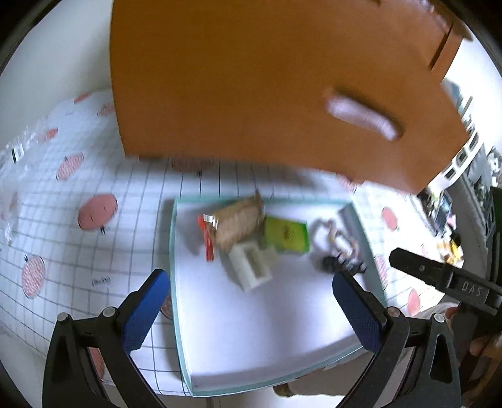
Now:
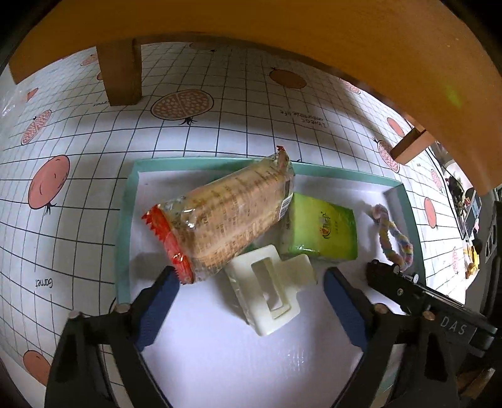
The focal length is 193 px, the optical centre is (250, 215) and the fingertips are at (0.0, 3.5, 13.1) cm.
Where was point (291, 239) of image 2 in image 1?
[265, 239]
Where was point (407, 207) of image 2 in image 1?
[355, 218]
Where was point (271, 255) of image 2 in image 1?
[255, 246]
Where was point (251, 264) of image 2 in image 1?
[243, 250]
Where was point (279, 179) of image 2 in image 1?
[255, 207]
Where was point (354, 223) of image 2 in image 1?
[306, 231]
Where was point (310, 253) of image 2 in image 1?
[277, 247]
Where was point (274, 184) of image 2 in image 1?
[253, 210]
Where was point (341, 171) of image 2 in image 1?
[301, 200]
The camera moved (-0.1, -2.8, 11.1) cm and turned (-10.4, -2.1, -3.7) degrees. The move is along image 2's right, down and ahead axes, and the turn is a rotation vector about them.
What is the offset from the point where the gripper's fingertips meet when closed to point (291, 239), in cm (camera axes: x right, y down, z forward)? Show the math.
Match in image 1: (265, 239)
Lens distortion: small
With the camera's turn undone = (265, 239) rotated by (10.4, 2.1, 3.7) degrees = (272, 205)
Shift in y = 205 - 239 = -34 px
Pixels from centre = 205 - 215 = -10 px
Depth = (focal length * move down - pixels from centre * move ahead) / shift = (193 * (-2.8) - (-10) * 11.1) / (-34) = (-540.4 - (-111)) / (-34) = -429.4 / (-34) = 12.6 cm
Right of the camera = (x - centre x) * depth / focal length = (291 - 250) * 12.6 / 193 = 2.7 cm
Down from the camera = (y - centre y) * depth / focal length = (239 - 215) * 12.6 / 193 = 1.6 cm
From the fingertips = (right, down, depth) - fingertips = (2.7, 1.6, 12.6) - (0.0, 3.5, 13.1) = (2.7, -1.9, -0.5) cm
Between the fingers? no
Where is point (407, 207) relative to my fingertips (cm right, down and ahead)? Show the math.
Match in image 1: (355, 218)
Lens distortion: too large to triangulate
Estimated depth: about 18.8 cm
Right of the camera: about 20.2 cm
Down from the camera: about -1.0 cm
From the fingertips = (right, down, depth) - fingertips = (20.2, -1.0, 18.8) - (0.0, 3.5, 13.1) = (20.2, -4.5, 5.7) cm
Between the fingers? no
